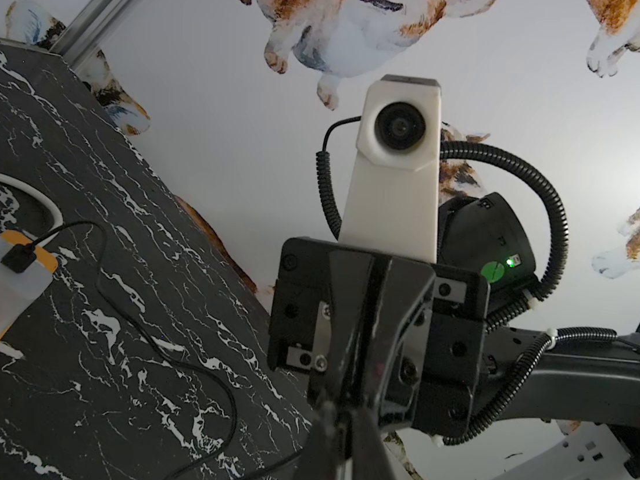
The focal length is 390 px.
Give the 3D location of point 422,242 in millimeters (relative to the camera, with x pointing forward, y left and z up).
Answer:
(164, -44, 0)

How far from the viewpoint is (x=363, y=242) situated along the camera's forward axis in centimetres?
17.1

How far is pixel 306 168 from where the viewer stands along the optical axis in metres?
0.660

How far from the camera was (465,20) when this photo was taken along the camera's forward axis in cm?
56.2

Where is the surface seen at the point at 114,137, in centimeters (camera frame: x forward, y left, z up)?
(60.7, 31.0, 14.8)

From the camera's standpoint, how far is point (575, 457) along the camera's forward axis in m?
0.368

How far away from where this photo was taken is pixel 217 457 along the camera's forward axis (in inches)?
17.39

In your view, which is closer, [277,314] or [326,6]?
[277,314]

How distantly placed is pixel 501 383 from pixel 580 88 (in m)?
0.509

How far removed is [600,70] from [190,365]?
0.687 metres

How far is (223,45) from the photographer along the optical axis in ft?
2.047

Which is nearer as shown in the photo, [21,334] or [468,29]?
[21,334]

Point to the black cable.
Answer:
[137, 316]

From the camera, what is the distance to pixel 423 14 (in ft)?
1.872

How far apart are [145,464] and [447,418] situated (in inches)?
12.38

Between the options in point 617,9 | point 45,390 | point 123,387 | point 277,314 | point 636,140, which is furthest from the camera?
point 636,140

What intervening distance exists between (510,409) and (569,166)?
461 millimetres

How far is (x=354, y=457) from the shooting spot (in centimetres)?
8.3
